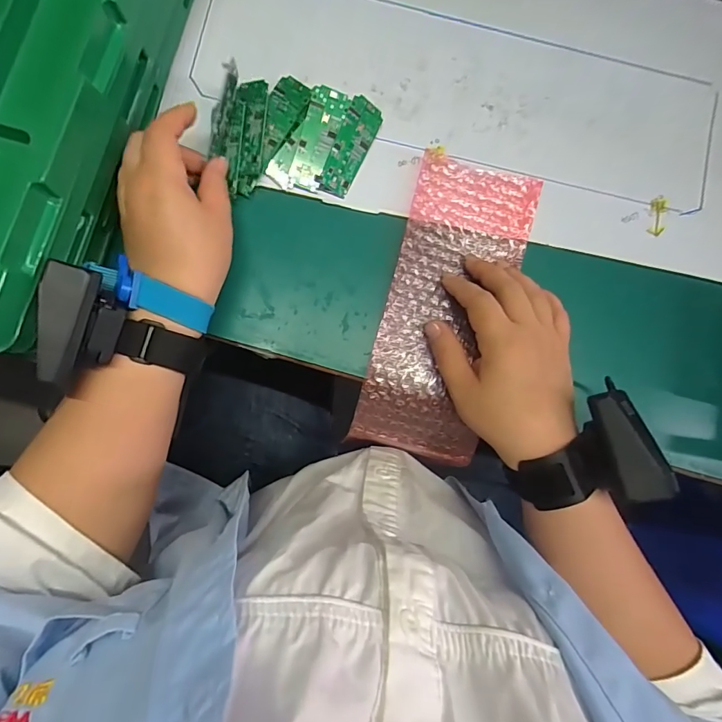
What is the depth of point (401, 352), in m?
0.335
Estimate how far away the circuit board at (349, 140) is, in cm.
34.2
